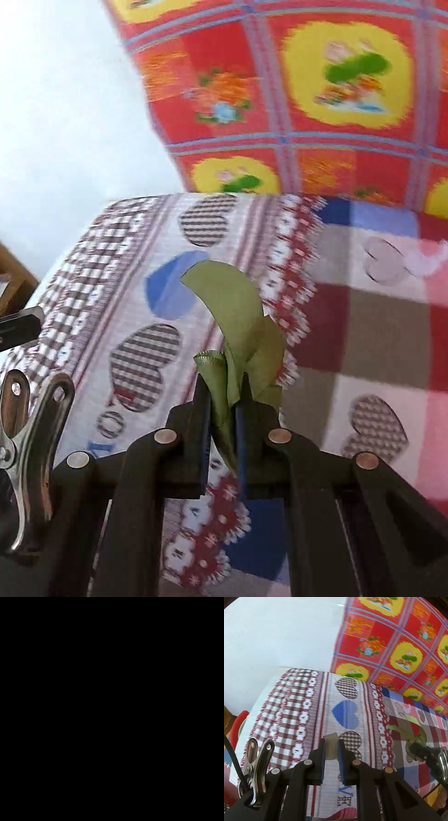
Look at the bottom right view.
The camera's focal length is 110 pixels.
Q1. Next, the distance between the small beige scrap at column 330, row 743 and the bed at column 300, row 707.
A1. 6.1 inches.

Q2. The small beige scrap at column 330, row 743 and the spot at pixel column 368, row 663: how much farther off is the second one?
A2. 6.8 inches.

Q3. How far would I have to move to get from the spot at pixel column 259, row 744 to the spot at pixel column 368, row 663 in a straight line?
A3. 14.4 inches.

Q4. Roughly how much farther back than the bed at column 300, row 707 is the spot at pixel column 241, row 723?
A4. 7.6 inches.

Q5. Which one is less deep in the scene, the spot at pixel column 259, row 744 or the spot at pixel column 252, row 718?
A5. The spot at pixel column 259, row 744.

